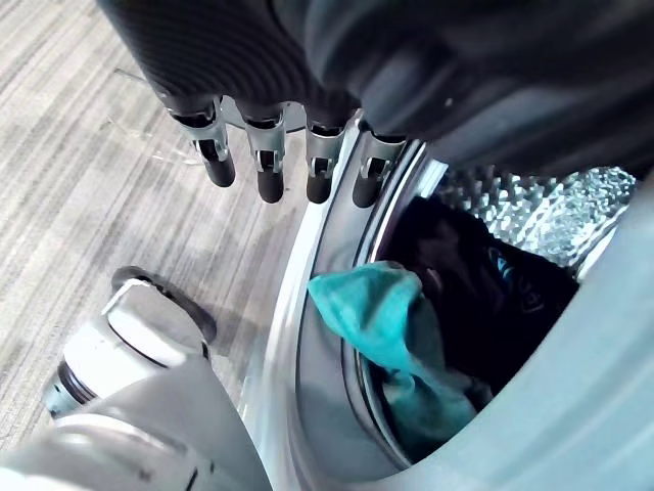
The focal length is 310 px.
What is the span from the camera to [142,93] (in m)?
0.642

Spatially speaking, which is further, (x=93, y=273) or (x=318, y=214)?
(x=93, y=273)

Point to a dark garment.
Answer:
(480, 287)

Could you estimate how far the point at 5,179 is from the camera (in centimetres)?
51.7

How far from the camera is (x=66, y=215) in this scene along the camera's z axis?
0.525m

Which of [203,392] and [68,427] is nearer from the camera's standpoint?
[68,427]

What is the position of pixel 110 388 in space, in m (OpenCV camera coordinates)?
(-0.137, 0.082, 0.189)

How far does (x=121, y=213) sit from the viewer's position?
55.1 cm

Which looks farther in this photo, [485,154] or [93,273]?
[93,273]

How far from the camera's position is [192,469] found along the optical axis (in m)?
0.098

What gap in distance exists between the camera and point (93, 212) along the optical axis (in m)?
0.539

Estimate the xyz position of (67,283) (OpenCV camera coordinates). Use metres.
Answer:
(-0.426, 0.047, 0.493)

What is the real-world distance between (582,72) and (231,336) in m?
0.562

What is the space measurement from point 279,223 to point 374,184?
1.525 feet

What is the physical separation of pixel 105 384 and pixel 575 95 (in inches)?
9.93

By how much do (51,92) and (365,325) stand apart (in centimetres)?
75.9

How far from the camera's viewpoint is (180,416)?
0.116m

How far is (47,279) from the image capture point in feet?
1.598
